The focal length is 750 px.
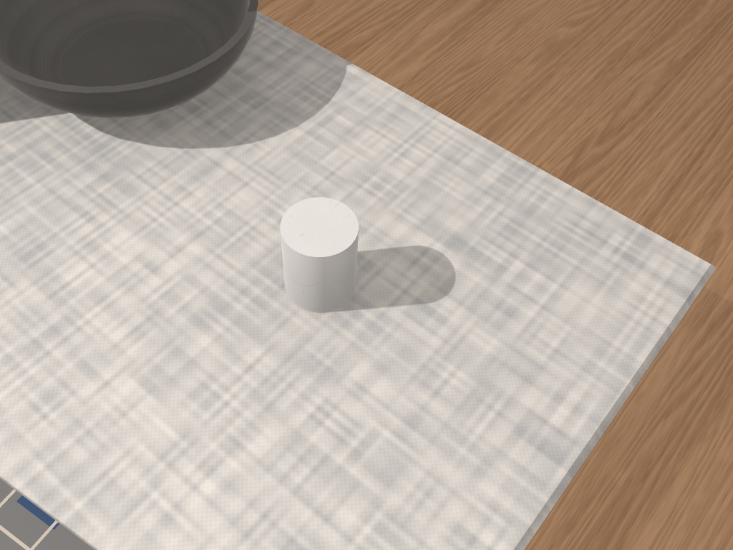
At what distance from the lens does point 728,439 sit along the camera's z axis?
115.7 cm

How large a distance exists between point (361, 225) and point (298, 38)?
10.0 cm

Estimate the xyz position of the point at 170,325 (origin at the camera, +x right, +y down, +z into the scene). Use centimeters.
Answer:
(-5.6, 1.5, 21.4)

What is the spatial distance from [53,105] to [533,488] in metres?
0.187

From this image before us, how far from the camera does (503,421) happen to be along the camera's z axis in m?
0.200

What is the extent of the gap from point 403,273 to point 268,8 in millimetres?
1693

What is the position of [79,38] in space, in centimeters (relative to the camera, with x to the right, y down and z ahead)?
(-11.0, -9.0, 28.5)

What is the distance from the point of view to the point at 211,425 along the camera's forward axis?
19.7cm

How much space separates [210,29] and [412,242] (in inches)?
4.84

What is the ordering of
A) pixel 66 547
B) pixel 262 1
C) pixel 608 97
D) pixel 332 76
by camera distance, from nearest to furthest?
1. pixel 66 547
2. pixel 332 76
3. pixel 608 97
4. pixel 262 1

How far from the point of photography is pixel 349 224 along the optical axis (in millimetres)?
205

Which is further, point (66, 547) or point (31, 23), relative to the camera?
point (31, 23)

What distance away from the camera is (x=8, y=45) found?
263mm

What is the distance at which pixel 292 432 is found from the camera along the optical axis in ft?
0.644

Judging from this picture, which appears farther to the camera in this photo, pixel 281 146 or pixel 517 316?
pixel 281 146

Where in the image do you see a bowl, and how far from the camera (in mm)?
(120,51), 281 mm

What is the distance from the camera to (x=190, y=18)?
0.956ft

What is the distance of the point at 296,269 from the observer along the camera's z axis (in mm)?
205
